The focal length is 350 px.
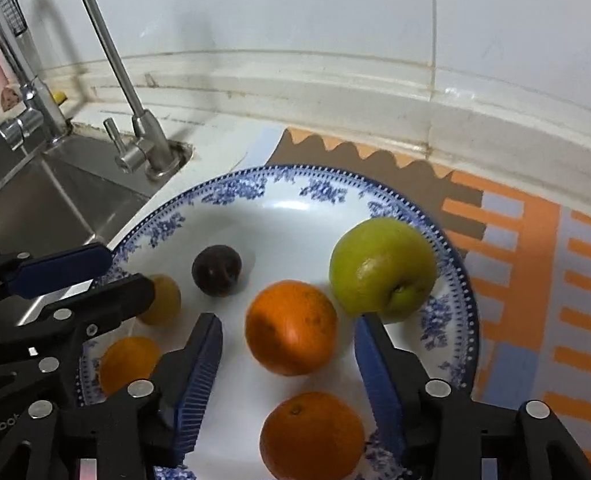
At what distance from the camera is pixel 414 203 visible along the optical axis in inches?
7.82

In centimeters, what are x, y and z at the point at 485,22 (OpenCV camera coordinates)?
(11.9, -13.3, 16.6)

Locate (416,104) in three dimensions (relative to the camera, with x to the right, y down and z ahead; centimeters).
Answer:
(8.6, -9.5, 22.7)

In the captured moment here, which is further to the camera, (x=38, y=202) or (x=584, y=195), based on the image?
(x=38, y=202)

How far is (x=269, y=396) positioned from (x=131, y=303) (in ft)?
0.249

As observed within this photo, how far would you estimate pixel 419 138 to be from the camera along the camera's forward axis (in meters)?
0.244

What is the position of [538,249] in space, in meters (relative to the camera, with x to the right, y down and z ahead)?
(0.146, 0.007, 0.176)

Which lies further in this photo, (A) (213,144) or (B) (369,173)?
(A) (213,144)

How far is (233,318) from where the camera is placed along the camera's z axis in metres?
0.184

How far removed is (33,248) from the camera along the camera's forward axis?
0.949ft

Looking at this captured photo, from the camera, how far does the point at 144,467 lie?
5.3cm

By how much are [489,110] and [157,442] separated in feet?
0.818

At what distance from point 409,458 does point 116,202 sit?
0.317m

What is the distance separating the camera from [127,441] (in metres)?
0.058

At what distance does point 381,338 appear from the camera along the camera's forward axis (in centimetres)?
9.8

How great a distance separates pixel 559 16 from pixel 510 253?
14.9 centimetres

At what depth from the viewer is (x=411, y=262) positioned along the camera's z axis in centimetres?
14.2

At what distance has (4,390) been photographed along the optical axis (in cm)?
6.5

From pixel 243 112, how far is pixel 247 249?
168 mm

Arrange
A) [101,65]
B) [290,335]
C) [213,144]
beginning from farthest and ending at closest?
[101,65]
[213,144]
[290,335]

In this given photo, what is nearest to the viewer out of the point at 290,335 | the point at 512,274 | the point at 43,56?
the point at 290,335

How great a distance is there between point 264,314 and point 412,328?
0.071 m

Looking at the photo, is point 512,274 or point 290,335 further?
point 512,274
